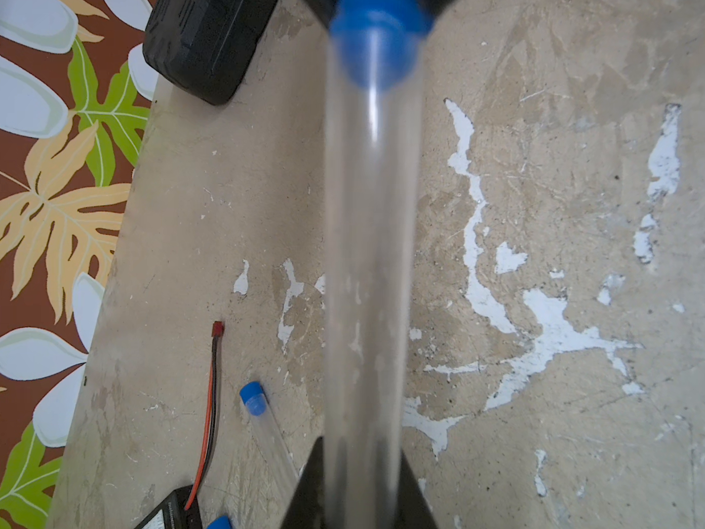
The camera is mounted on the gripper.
how far between the surface at (499, 467) and the surface at (163, 257)
In m, please.
Answer:
0.400 m.
Please report the distance between the lens and the surface at (118, 439). In m, please.
Answer:
0.388 m.
Next: the surface at (499, 467) or the surface at (101, 7), which is closer to the camera?
Answer:
The surface at (499, 467).
Work out how far the surface at (44, 45) is from the camera's viewpoint. In m, please.
Answer:
0.456 m.
In this picture, how far from the camera is the surface at (508, 66) in m?
Answer:
0.201 m.
